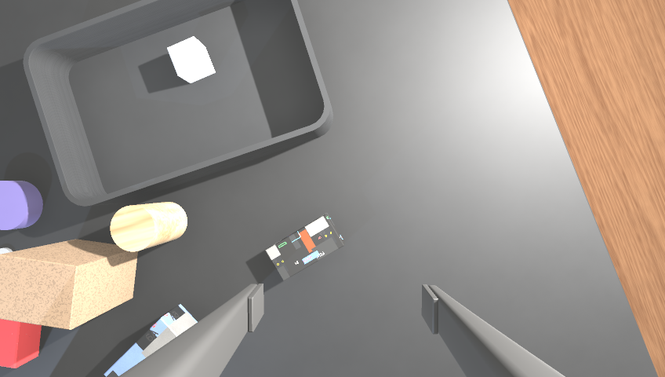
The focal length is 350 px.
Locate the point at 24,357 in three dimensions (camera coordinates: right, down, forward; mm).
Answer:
(-323, 177, 368)

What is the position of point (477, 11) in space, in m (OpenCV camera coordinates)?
(0.146, -0.177, 0.353)

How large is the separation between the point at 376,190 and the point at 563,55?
1266 millimetres

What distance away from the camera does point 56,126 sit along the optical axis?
0.339 metres

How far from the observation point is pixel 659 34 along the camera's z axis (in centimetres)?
122.5

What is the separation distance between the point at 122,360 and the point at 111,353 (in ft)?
0.191

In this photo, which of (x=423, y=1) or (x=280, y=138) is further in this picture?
(x=423, y=1)

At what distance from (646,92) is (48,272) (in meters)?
1.682

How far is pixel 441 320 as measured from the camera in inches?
5.07

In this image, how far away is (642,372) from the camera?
1.142ft

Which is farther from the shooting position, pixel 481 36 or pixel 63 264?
pixel 481 36

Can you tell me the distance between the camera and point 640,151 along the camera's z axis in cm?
123.4

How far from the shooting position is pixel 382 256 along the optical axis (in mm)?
362

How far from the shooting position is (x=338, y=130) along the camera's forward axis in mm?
363

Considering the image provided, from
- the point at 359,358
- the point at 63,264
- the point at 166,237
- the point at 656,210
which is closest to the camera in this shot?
the point at 63,264

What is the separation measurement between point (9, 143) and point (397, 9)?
1.448ft

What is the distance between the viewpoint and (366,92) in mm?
361

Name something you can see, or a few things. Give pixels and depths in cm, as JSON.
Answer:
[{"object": "cap", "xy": [19, 204], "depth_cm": 36.6}, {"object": "block", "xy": [190, 60], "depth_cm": 33.9}, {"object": "tray", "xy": [165, 118], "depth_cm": 37.1}, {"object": "box", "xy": [305, 247], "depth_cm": 34.6}, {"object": "cylinder", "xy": [147, 225], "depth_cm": 31.3}]
